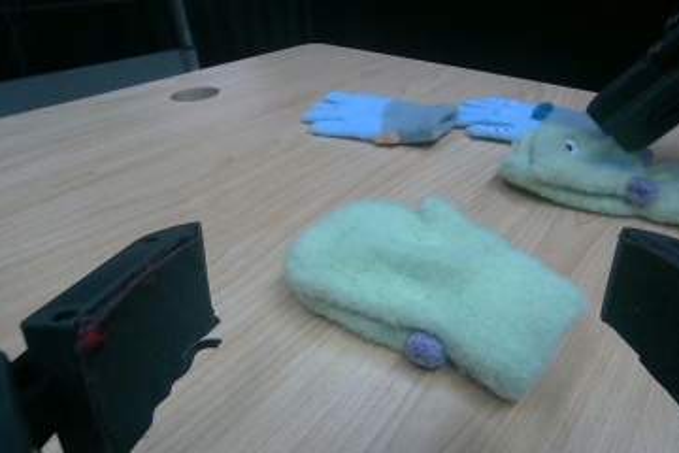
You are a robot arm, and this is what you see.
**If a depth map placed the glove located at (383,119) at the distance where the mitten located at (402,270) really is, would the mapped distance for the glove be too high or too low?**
Too low.

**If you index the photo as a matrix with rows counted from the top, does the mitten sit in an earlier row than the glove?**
No.

